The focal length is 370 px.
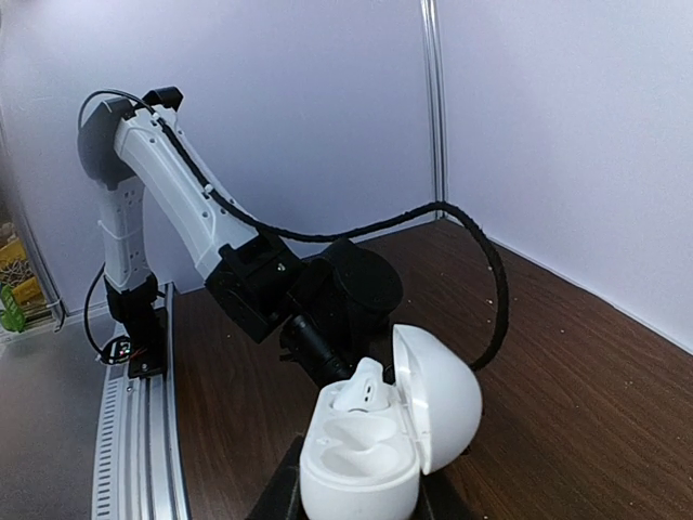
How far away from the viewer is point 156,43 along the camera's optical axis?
1.879 feet

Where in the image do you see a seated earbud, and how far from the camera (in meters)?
(356, 391), 0.090 meters

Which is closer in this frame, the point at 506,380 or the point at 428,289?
the point at 506,380

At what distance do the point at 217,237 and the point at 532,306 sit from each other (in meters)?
0.51

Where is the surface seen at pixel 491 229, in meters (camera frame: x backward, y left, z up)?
(-0.848, -0.338, 0.069)

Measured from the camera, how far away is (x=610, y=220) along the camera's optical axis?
53.0cm

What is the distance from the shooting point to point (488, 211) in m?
0.84

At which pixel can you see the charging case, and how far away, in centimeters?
(363,455), 6.7 centimeters

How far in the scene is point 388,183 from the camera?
3.036ft

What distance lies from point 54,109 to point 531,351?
95.7 cm

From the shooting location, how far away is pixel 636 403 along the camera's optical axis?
35.0cm

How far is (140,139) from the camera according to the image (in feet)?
0.97

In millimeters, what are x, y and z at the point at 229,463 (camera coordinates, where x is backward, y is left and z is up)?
(-370, 144, -241)

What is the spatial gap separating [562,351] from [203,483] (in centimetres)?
50.8

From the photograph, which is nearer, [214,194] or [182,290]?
[214,194]

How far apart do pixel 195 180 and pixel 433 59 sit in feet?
2.50

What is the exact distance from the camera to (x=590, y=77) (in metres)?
0.48

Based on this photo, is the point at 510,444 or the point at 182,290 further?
the point at 182,290

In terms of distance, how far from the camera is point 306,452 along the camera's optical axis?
0.222 feet
